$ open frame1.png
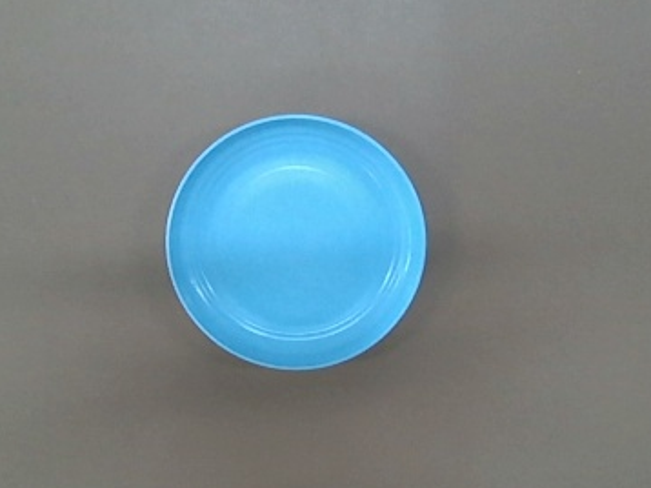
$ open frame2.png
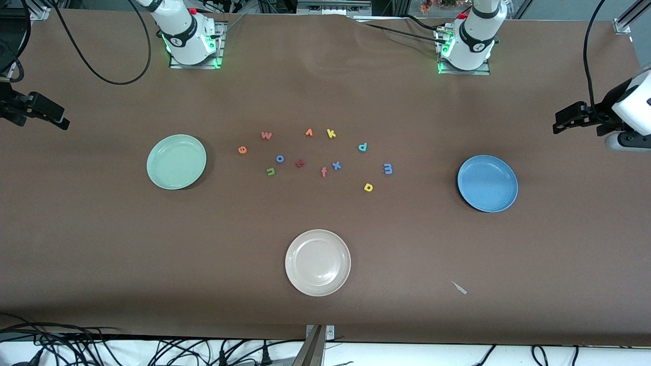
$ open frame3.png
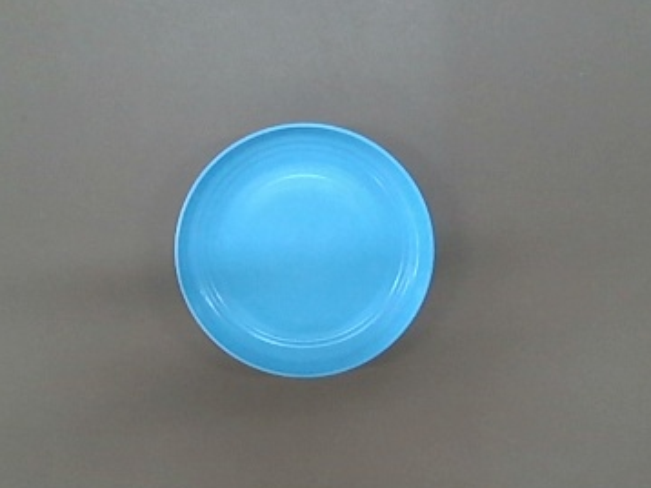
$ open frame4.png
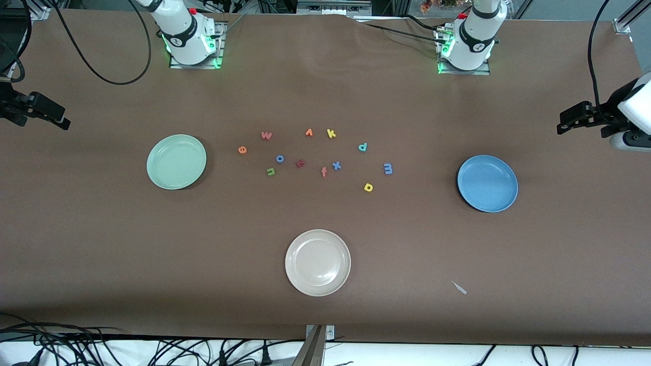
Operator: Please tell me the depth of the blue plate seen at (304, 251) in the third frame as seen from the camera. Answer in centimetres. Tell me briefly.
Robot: 55.6 centimetres or so.
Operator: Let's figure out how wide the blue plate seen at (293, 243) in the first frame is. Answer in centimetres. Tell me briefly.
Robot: 19.8 centimetres wide.
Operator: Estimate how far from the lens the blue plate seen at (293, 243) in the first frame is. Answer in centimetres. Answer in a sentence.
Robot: It's roughly 55.4 centimetres from the lens.
